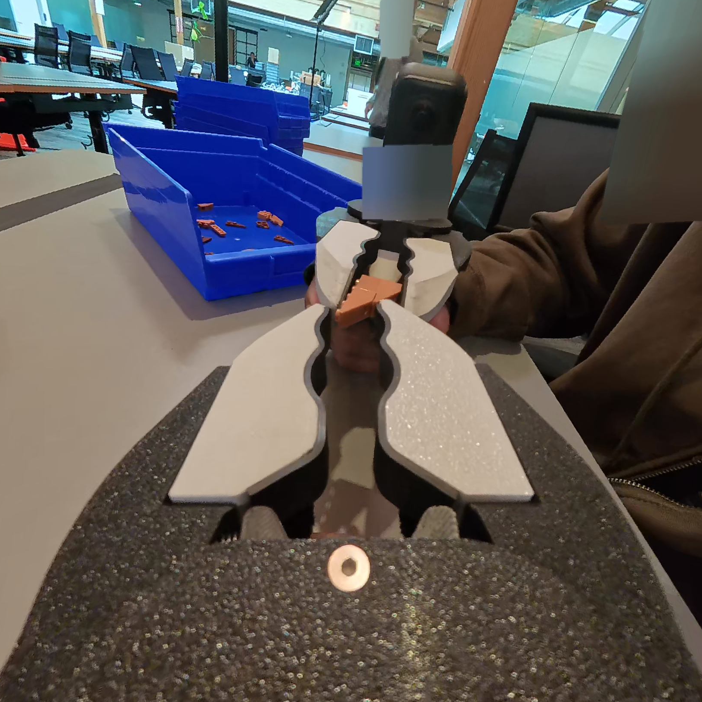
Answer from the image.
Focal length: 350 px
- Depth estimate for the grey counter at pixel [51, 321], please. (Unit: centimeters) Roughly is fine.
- 27 centimeters.
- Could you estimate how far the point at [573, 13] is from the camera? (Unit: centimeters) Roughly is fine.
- I'd estimate 341 centimeters.
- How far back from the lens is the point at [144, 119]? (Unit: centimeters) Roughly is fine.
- About 458 centimeters from the camera.
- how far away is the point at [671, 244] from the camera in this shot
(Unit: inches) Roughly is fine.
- I'd say 11 inches.
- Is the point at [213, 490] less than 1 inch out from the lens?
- No
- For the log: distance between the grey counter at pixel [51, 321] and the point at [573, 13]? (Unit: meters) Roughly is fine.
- Just about 5.36 meters.
